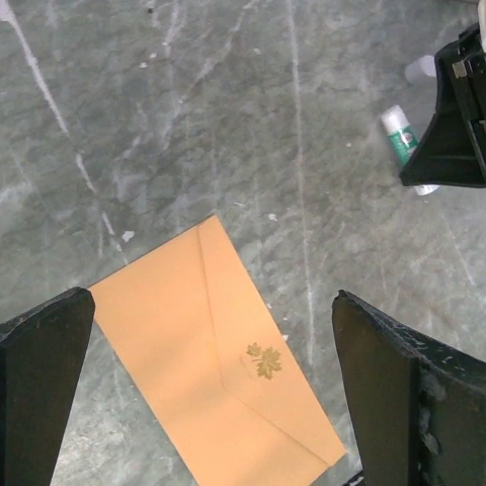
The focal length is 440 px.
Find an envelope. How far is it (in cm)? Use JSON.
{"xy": [183, 318], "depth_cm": 31.0}
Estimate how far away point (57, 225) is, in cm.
28.3
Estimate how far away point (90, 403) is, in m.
0.286
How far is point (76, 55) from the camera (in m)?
0.293
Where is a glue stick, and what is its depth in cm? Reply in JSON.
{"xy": [395, 122], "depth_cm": 38.0}
